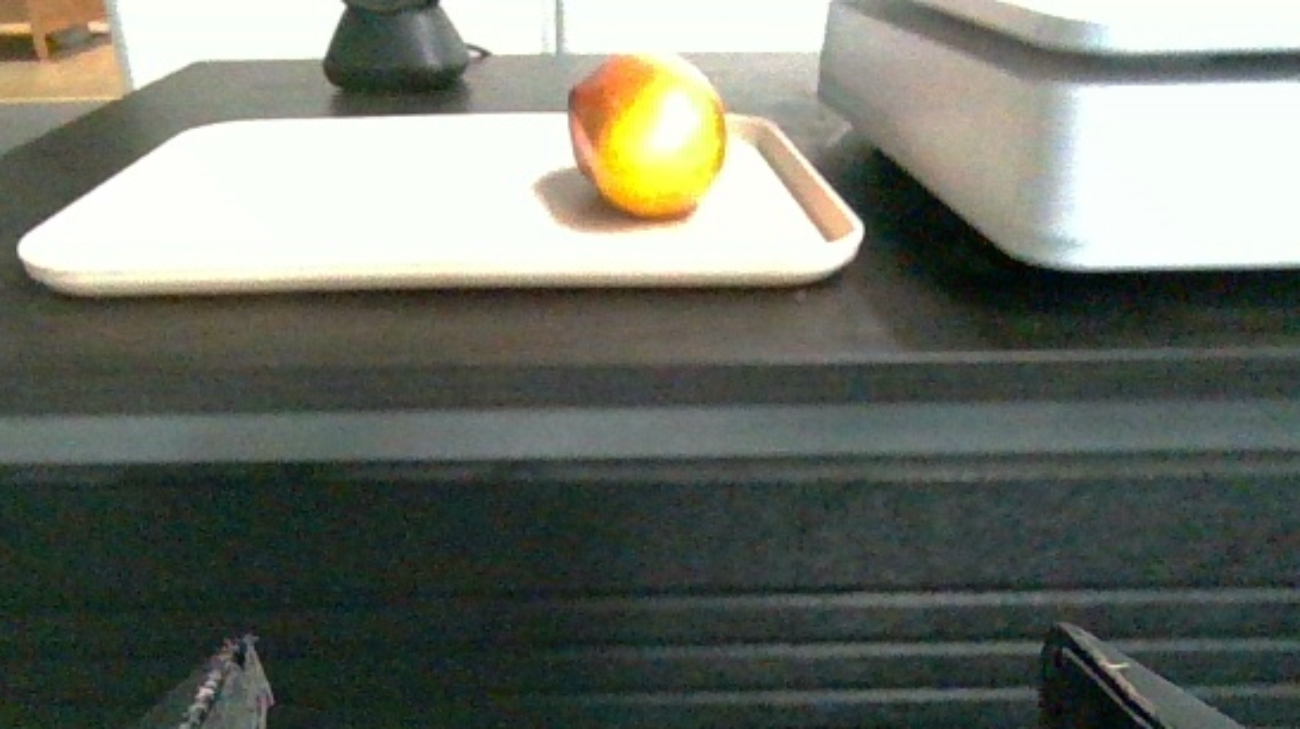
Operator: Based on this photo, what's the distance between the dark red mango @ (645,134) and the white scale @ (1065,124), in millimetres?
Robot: 147 millimetres
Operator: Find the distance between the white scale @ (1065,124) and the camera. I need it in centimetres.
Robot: 27.7 centimetres
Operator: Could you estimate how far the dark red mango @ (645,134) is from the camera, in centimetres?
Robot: 36.5 centimetres
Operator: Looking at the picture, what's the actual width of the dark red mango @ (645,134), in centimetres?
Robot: 6.3 centimetres
